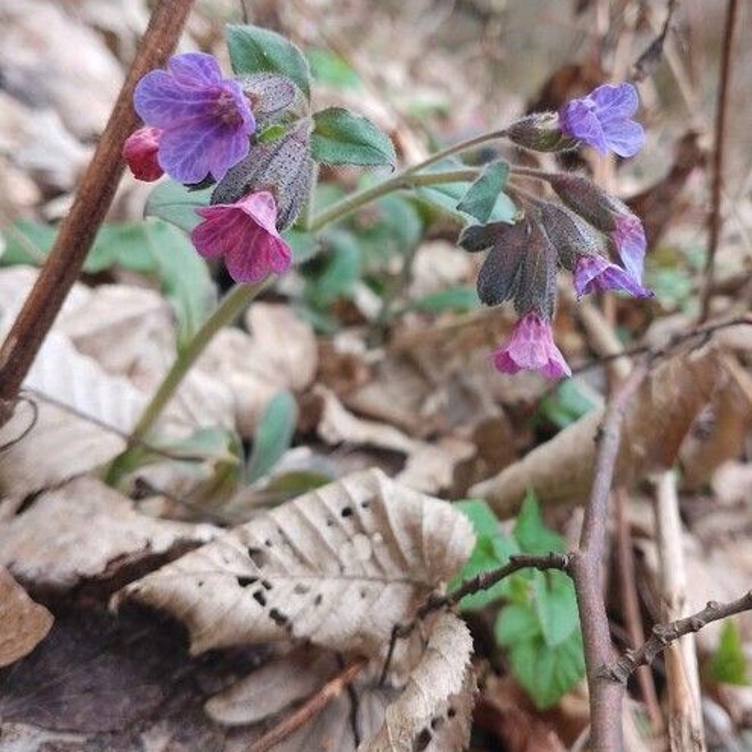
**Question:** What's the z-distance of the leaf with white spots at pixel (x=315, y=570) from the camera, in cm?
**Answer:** It's 20.1 centimeters away.

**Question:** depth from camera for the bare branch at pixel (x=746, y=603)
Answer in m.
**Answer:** Close to 0.160 meters.

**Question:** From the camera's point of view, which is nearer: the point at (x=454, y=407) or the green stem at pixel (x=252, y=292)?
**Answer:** The green stem at pixel (x=252, y=292) is the nearer one.

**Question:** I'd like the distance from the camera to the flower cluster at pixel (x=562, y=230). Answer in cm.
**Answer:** Somewhere near 19.3 centimeters.

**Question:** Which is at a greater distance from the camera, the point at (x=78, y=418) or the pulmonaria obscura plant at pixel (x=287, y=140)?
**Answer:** The point at (x=78, y=418), it's more distant.

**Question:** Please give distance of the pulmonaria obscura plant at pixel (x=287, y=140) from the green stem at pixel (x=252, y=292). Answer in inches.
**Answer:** ~1.2 inches

